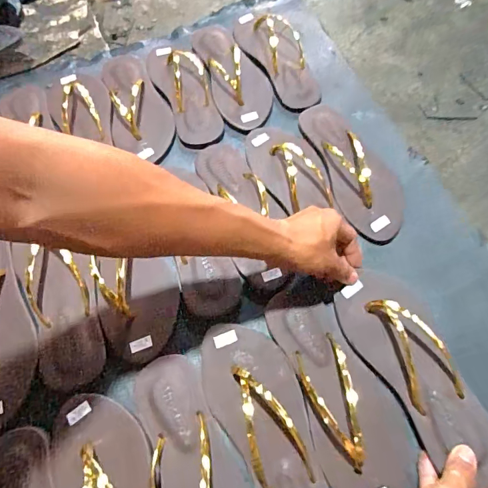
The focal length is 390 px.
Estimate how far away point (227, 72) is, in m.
0.616
